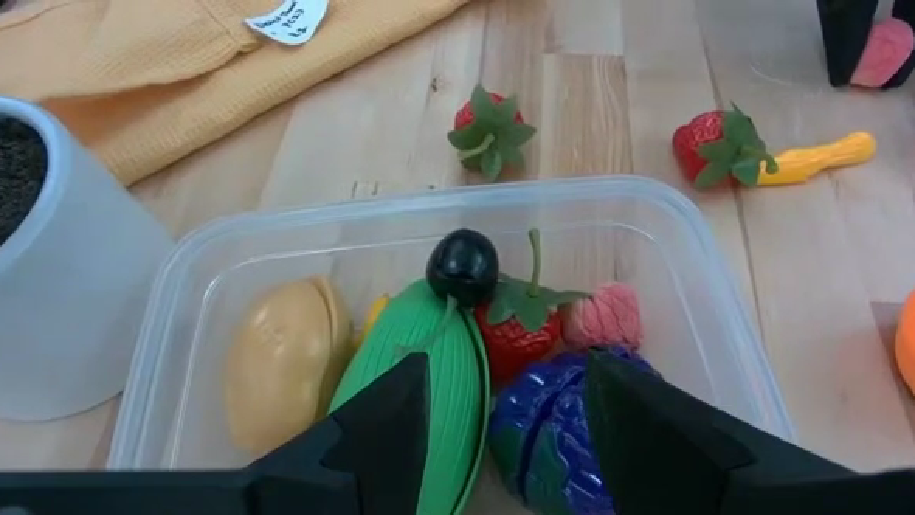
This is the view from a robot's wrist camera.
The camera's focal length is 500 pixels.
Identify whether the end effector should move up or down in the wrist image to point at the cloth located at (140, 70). up
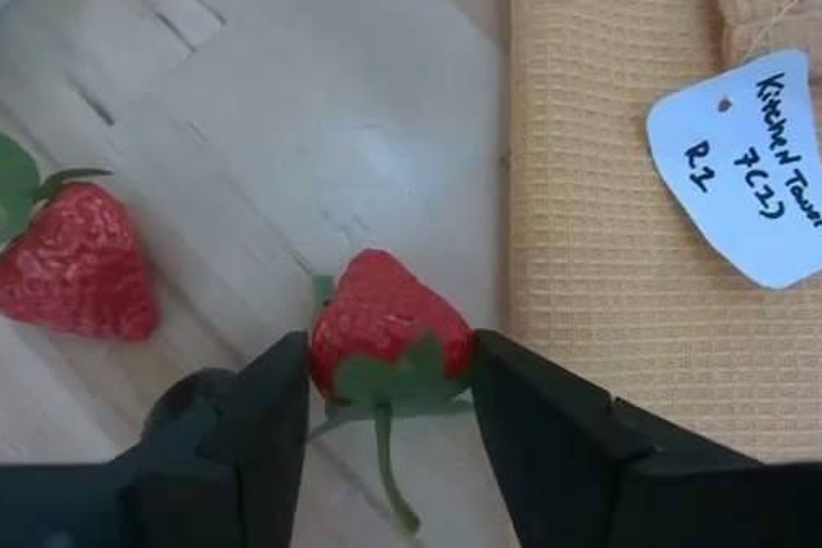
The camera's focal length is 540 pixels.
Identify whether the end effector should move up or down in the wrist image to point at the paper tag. up
